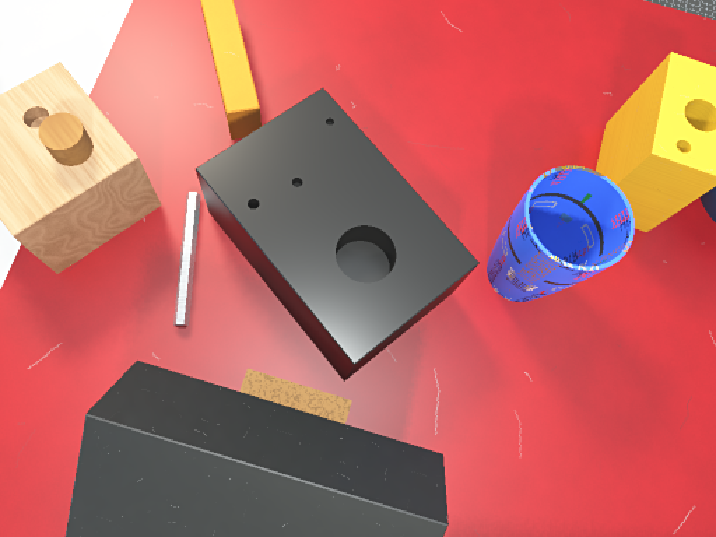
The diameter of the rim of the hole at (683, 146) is 0.3 inches.
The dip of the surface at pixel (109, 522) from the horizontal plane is 38 degrees.
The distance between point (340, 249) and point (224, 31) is 5.8 inches.
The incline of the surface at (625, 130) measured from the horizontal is 90 degrees.
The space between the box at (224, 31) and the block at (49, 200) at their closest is 2.2 inches.
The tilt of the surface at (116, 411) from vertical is 38 degrees.
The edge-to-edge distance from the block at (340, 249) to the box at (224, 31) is 0.9 inches.
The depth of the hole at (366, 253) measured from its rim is 0.8 inches.
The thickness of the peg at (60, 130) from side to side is 0.8 inches.
